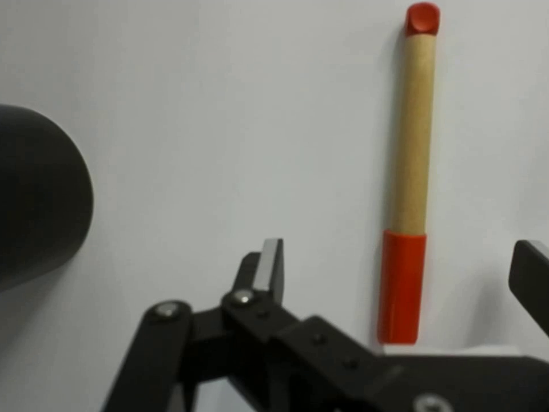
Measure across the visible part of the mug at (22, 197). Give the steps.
Physical size ≈ 8.0 cm
Opposite edges: (22, 107), (22, 282)
Size in pixels = 282 − 107 = 175 px
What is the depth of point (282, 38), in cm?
18.5
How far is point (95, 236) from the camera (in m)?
0.212
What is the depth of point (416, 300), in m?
0.177
